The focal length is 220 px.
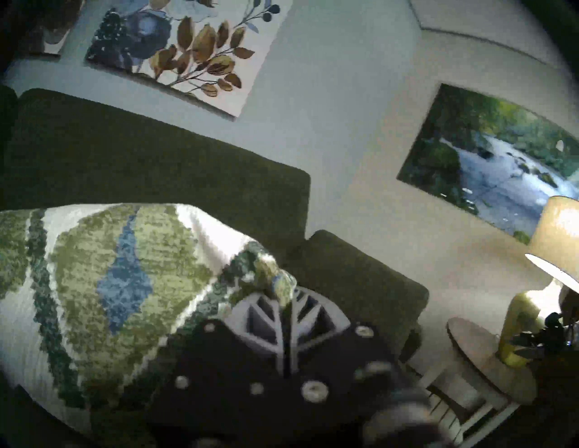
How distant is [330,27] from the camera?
97.5 centimetres

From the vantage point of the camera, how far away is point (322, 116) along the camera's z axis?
1.267 metres

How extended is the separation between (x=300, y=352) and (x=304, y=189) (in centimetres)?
88.9

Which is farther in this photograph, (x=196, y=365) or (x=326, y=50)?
(x=326, y=50)

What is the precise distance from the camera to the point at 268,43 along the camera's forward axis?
81.9 centimetres

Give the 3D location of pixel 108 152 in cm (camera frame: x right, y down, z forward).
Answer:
(-38.2, -15.6, 40.8)

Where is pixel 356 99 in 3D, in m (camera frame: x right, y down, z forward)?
(0.444, -0.835, 1.372)

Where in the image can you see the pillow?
[109,281]

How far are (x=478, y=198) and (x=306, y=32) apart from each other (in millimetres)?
1404

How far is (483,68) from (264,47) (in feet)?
5.155

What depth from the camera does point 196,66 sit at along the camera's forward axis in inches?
27.89

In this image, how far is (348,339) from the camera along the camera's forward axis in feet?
0.241

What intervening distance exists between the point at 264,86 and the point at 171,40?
445 mm

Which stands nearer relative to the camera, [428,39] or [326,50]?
[326,50]

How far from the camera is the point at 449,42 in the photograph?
1308 millimetres

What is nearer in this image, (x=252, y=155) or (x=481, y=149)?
(x=252, y=155)

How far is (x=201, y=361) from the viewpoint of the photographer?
0.063m

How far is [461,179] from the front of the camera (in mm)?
1332
